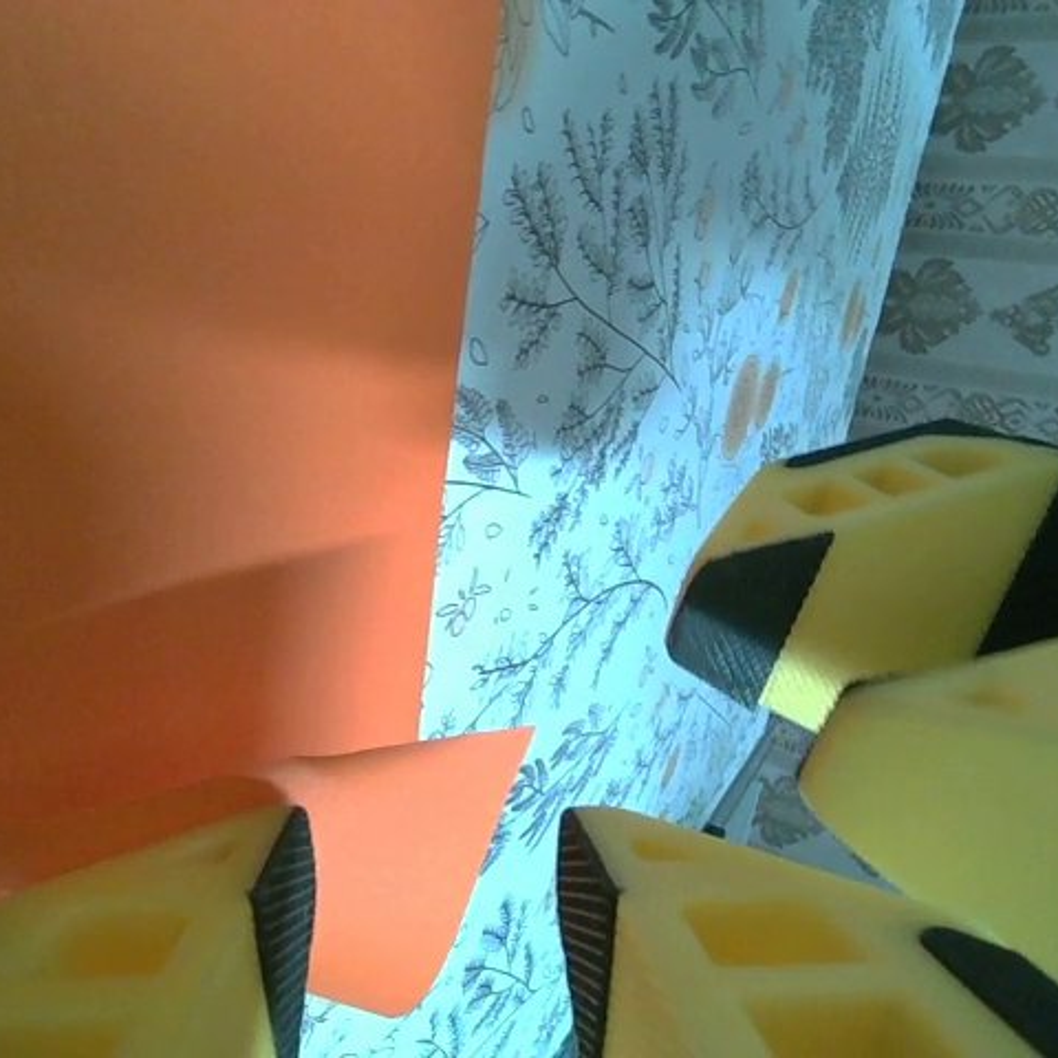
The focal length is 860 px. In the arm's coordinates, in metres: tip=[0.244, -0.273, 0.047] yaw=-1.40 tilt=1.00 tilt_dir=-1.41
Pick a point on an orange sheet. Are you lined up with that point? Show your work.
Orange sheet: at (87, 292)
Going straight down, the gripper lands at: (215, 739)
Gap right in the image: about -0.007 m
Gap up in the image: about 0.058 m
Image right, in the arm's axes = (cos(yaw), sin(yaw)) = (cos(-1.40), sin(-1.40)) = (0.170, -0.985)
Image up, in the arm's axes = (-sin(yaw), cos(yaw)) = (0.985, 0.170)
Move = gap right * image right + gap up * image up = -0.007 * (0.170, -0.985) + 0.058 * (0.985, 0.170) = (0.056, 0.017) m
Goal = tip + move = (0.244, -0.273) + (0.056, 0.017) = (0.300, -0.256) m
Distance to move = sqrt(0.056^2 + 0.017^2) = 0.059 m
Lined up (within 0.02 m)? 0.059 >= 0.02, so no
